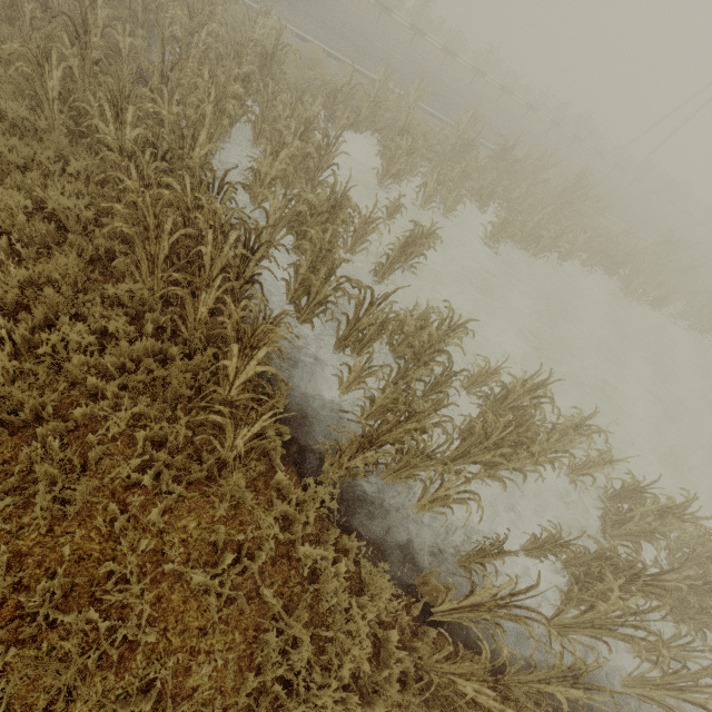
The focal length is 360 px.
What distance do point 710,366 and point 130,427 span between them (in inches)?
862

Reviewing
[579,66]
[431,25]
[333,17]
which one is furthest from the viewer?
[579,66]

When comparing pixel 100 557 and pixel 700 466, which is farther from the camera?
pixel 700 466

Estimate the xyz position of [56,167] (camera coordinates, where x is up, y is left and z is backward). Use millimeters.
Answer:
(2791, 4438, -5270)

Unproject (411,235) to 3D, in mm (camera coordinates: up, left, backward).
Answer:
(2441, -1114, -7199)

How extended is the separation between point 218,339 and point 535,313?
10.4 m

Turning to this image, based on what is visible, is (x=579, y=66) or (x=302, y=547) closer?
(x=302, y=547)

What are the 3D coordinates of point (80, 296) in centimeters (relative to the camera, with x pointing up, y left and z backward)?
(75, 345, -446)

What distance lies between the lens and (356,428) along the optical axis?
5875mm

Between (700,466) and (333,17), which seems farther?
(333,17)

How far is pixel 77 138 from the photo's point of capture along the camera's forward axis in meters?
6.20

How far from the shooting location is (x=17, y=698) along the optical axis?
2963 mm

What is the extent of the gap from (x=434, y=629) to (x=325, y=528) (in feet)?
5.91

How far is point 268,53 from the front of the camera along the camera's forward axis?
29.3 ft

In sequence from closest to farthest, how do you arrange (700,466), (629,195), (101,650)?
(101,650) < (700,466) < (629,195)

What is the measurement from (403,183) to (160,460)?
10.9 meters

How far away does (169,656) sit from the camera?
348cm

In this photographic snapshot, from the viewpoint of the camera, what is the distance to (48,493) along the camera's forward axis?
11.4ft

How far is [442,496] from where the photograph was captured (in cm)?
482

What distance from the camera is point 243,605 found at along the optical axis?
12.9ft
